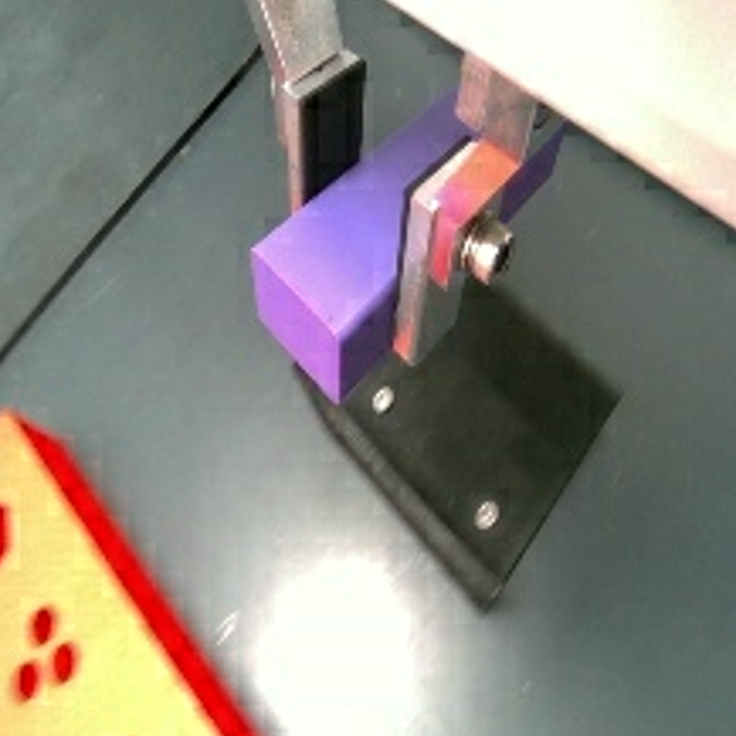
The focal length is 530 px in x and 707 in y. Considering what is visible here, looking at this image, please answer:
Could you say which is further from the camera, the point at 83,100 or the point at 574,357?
the point at 83,100

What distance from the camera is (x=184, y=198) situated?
1.281 ft

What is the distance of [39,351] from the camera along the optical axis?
0.369 m

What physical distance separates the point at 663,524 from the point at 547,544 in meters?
0.059

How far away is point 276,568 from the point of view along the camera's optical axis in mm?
302

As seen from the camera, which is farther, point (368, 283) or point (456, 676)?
point (456, 676)

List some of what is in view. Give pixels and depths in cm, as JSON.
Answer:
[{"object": "dark fixture", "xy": [476, 456], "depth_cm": 29.8}]

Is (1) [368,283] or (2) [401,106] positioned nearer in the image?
(1) [368,283]

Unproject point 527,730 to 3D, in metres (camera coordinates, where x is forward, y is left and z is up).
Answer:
(0.263, -0.079, -0.135)

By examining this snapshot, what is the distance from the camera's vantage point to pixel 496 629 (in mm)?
278

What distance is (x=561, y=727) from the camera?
261 millimetres

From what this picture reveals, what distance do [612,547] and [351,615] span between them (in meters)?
0.141

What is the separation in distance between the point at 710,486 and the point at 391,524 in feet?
0.549

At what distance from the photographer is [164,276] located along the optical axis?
0.373m

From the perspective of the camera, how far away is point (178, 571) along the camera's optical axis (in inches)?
12.17

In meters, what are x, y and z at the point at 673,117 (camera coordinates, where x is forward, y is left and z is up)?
(0.063, -0.035, 0.022)

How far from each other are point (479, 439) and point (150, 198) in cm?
27.7

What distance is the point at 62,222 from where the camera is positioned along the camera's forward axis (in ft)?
1.218
